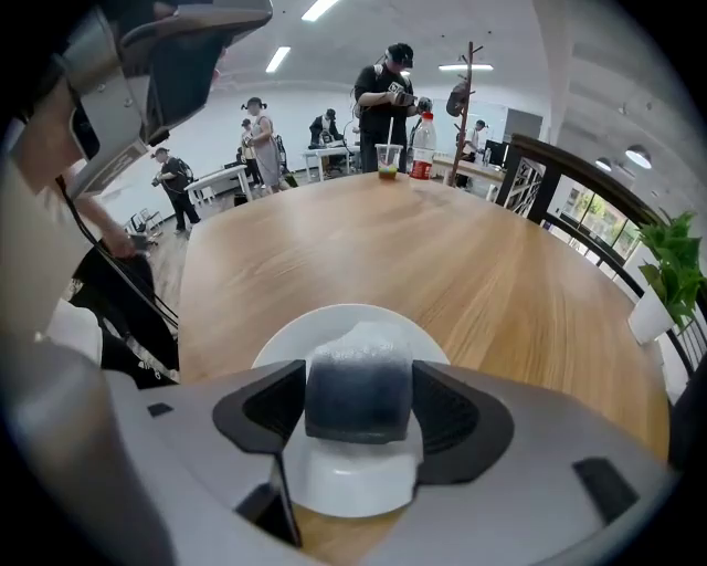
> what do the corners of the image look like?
dark, blacked out
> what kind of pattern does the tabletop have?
it has a light brown wood grain pattern.
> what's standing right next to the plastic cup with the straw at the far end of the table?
a bottle with a red label
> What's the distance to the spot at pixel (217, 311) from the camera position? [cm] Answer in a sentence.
Its depth is about 16.9 cm.
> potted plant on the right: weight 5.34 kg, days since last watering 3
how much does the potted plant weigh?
the potted plant weighs 5.34 kg.
